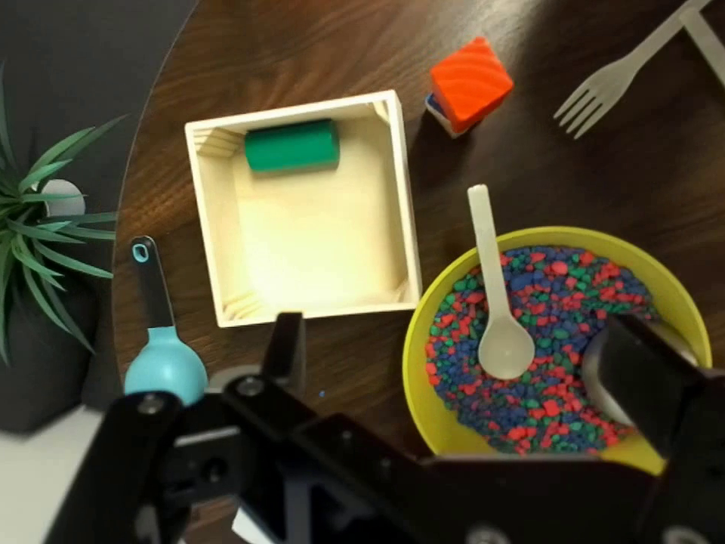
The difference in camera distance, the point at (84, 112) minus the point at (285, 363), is 36.1 inches.
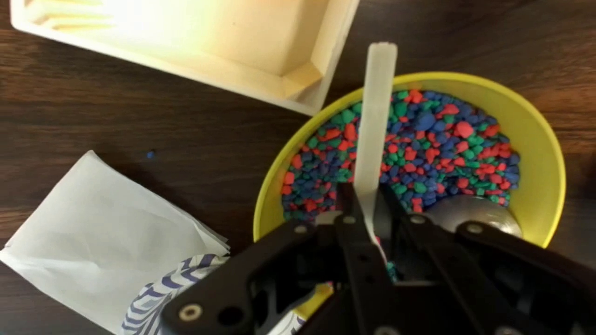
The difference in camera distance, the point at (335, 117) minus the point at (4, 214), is -2.2 inches.
